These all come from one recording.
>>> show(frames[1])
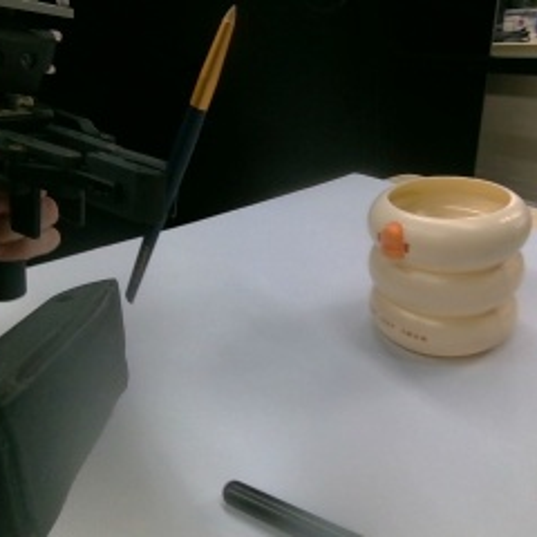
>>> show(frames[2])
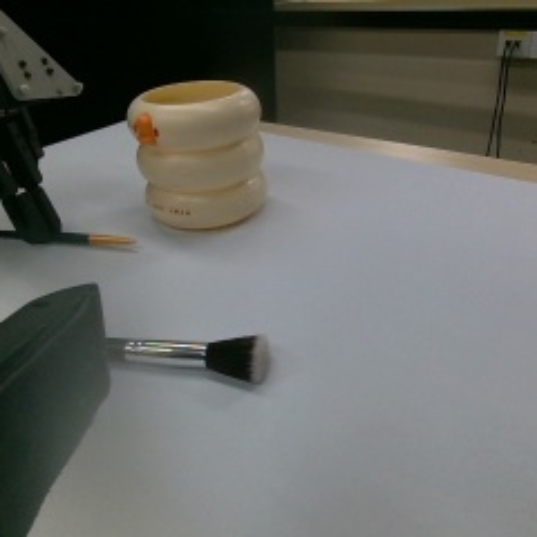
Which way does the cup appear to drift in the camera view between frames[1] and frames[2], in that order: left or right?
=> Left.
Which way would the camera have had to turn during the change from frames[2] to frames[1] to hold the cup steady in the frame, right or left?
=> Right.
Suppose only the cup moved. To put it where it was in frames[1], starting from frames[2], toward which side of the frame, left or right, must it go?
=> Right.
